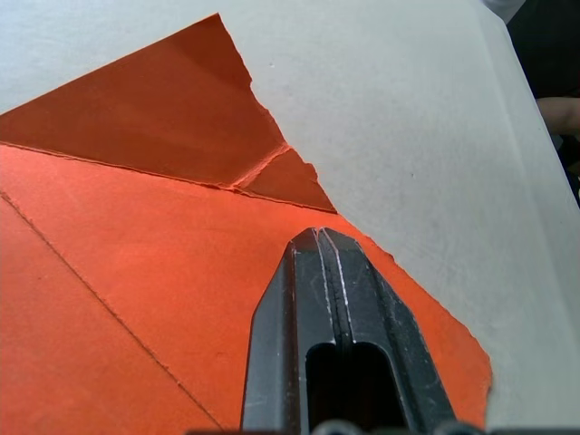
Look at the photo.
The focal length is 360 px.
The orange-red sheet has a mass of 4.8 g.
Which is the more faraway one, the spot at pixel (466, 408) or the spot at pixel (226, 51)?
the spot at pixel (226, 51)
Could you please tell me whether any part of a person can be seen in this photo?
Yes, part of a hand appears to be visible at the right edge.
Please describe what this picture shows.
A dark gripper is positioned over a folded orange-red sheet with rough, torn edges, lying on a pale surface, with part of a person's hand at the right edge.
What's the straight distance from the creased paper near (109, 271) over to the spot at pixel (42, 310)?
0.6 inches
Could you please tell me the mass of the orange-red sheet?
The orange-red sheet has a mass of 4.8 g.
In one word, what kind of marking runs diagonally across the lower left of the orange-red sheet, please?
Crease
